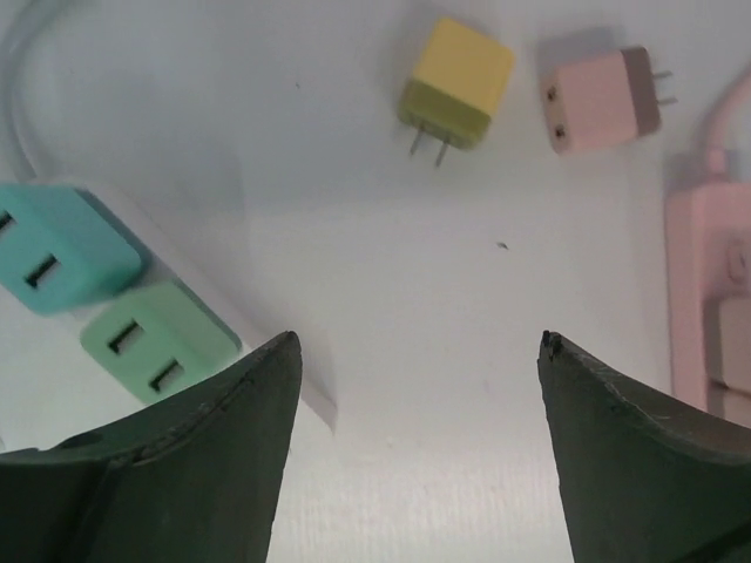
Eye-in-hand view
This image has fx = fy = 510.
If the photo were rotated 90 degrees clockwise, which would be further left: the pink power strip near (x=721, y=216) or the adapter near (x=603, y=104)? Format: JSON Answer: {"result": "the pink power strip"}
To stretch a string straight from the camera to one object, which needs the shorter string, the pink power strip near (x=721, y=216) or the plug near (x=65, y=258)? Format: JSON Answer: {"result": "the plug"}
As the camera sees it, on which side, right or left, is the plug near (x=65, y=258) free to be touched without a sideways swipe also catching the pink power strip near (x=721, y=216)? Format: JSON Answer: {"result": "left"}
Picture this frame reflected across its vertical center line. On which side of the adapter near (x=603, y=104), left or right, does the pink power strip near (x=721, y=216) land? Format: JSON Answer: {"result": "left"}
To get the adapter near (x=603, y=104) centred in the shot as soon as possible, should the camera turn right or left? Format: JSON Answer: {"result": "right"}
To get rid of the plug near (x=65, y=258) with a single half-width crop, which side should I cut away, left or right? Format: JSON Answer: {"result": "left"}
